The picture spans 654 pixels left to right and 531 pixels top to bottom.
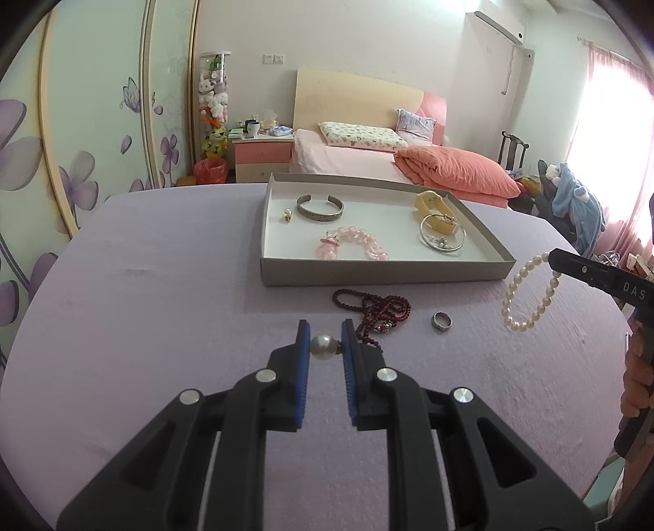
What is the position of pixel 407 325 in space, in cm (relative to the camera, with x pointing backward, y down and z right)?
(-22.3, 5.5, 7.6)

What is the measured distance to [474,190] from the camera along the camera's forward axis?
46.22 inches

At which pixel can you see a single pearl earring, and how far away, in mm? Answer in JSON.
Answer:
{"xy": [323, 346], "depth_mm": 114}

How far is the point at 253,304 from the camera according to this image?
0.722 ft

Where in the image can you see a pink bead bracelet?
(353,244)

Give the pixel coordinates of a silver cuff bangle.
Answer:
(320,207)

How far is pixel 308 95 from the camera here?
172.5 centimetres

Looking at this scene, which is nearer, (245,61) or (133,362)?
(133,362)

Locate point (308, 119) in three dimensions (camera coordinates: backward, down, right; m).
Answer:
(-1.855, -1.249, -0.151)

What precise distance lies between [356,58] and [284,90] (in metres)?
0.70

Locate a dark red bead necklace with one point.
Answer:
(374, 313)

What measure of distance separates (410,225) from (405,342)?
20.8 centimetres

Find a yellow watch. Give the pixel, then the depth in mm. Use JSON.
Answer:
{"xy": [431, 205], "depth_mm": 393}

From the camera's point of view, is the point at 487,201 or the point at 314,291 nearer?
the point at 314,291

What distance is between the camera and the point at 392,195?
1.343ft

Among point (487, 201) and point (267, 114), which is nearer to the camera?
point (487, 201)

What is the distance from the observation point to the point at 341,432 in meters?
0.14

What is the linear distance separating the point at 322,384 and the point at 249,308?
94 mm

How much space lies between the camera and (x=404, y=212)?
390mm

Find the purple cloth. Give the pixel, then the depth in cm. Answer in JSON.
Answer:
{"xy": [164, 326], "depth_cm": 18.5}

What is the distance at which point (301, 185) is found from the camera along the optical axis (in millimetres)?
378

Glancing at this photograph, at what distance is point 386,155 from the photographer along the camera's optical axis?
5.521 ft

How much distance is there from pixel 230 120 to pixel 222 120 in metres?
0.17
